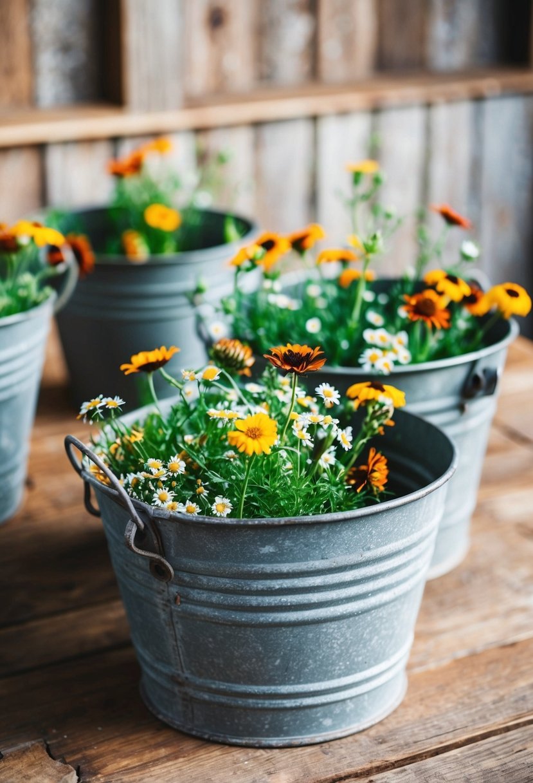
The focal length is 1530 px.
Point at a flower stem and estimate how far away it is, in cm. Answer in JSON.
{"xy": [290, 409], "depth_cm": 114.6}
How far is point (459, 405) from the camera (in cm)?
139.9
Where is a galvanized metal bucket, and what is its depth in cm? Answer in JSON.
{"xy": [278, 603], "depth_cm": 113.4}
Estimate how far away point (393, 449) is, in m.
1.316
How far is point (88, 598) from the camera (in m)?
1.416
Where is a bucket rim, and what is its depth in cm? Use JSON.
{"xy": [309, 518], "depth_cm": 109.9}
